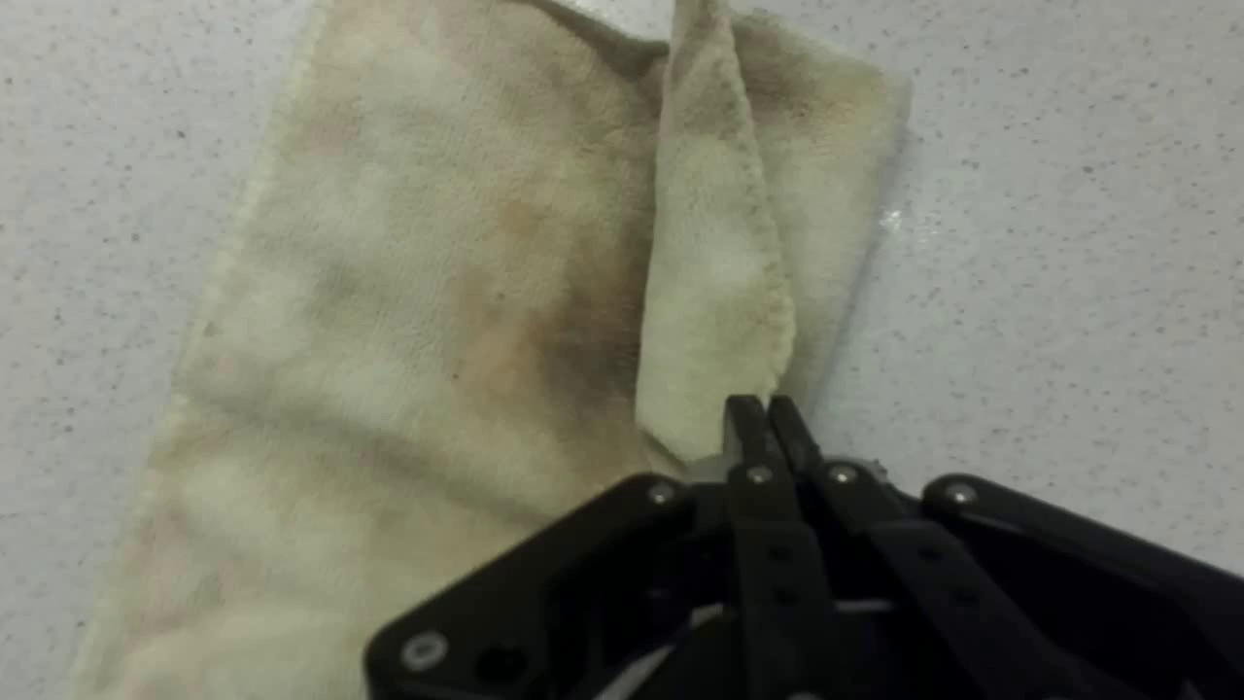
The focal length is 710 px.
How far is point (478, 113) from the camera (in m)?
0.21
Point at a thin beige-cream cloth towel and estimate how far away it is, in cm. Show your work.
Position in the image: (541, 256)
Edges: (210, 277), (690, 459)
Apparent size = √((690 − 210)² + (459 − 277)²) = 513 px
Physical size ≈ 15.6 cm
Distance = focal length × physical size ÷ apparent size = 710 × 15.6 ÷ 513 = 21.6 cm
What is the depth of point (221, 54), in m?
0.22
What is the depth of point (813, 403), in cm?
21.3
